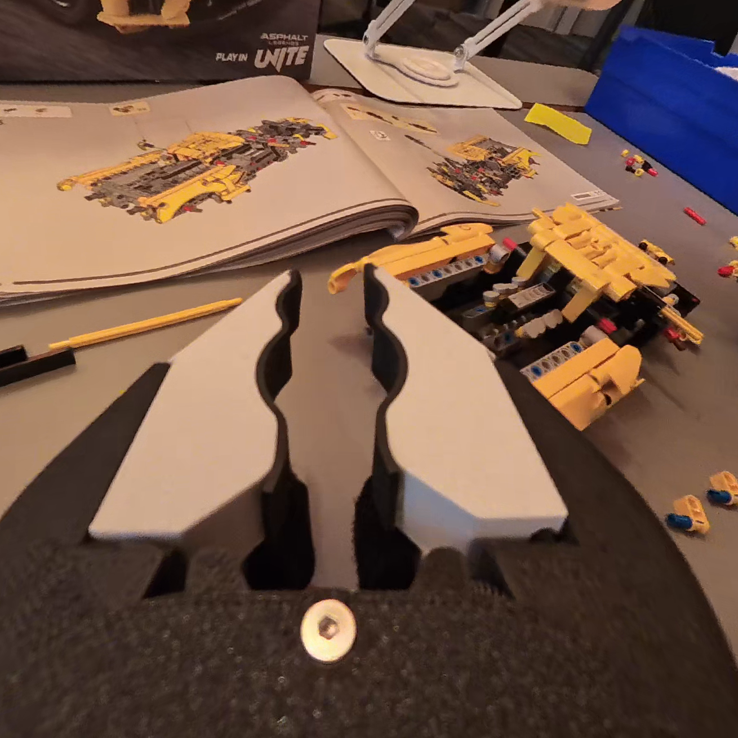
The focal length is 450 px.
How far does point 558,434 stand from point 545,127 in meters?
0.563

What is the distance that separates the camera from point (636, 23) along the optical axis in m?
1.103

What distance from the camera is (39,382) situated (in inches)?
6.98

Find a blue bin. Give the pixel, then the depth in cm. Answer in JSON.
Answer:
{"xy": [676, 119], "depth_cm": 51.2}

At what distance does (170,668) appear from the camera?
50 mm

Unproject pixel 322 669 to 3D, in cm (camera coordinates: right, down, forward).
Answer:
(-0.5, 3.0, 5.1)

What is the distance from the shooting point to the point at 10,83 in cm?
28.9

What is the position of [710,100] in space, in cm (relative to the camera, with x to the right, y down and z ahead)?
(36.4, -29.4, 47.7)

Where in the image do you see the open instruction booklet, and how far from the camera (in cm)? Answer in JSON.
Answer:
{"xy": [149, 183], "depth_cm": 25.9}

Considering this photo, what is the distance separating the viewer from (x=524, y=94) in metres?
0.583

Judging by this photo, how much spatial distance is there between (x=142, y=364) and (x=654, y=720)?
0.197 metres

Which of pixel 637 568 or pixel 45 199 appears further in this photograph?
pixel 45 199

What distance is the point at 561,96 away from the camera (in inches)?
24.63

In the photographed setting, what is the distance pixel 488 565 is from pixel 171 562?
1.69 inches

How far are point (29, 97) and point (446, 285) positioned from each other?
0.324m

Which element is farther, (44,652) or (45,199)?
(45,199)

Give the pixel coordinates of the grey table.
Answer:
[97, 399]

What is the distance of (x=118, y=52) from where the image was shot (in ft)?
1.010

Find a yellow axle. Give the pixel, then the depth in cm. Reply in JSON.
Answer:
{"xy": [143, 324], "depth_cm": 20.2}

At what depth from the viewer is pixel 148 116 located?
299 millimetres
